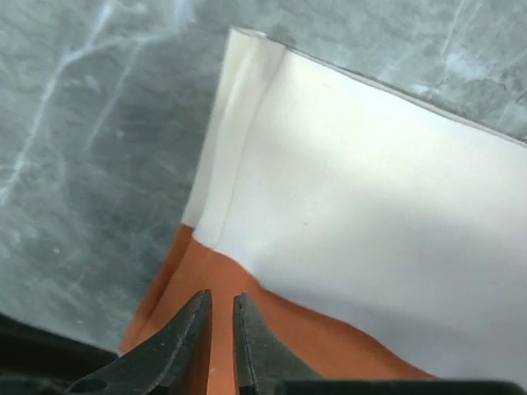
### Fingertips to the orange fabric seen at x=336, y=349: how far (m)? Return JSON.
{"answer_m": 0.050}

